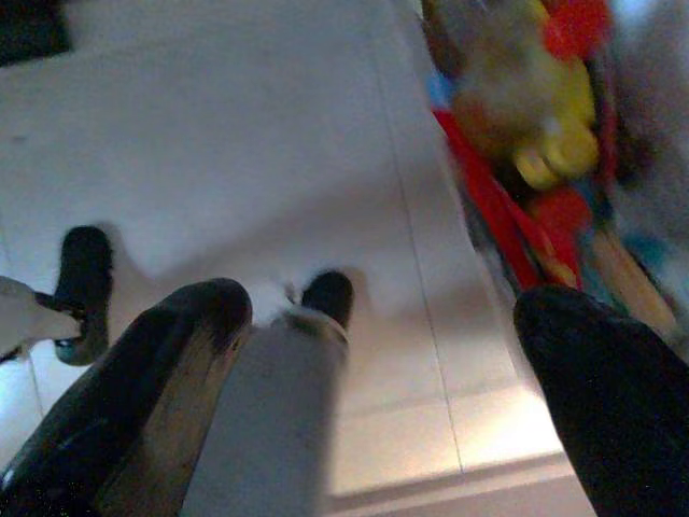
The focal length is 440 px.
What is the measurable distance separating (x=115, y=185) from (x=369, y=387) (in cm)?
46.0

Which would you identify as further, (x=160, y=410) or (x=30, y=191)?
(x=30, y=191)

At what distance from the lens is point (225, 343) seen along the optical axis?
87mm

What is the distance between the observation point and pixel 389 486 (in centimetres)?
63.1

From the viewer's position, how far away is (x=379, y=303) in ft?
2.047

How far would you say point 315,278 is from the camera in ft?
2.022

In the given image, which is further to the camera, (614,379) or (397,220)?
(397,220)

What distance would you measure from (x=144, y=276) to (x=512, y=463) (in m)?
0.592

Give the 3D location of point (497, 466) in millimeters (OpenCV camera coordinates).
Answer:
(220, 307, 624)

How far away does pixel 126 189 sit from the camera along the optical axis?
0.619m

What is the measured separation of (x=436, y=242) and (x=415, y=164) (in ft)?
0.376

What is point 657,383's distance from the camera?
63 mm

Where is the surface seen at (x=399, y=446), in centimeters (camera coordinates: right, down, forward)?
(7.9, 27.8, 62.6)

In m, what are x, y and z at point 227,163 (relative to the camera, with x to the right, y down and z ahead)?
(-0.165, -0.126, 0.617)

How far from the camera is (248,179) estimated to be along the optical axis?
24.34 inches

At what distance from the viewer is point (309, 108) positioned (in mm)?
612

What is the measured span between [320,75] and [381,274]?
11.41 inches

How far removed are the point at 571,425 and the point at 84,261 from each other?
0.665m

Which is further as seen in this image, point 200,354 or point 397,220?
point 397,220

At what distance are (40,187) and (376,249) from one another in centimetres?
48.5

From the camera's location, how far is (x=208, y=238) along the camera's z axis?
2.043 ft
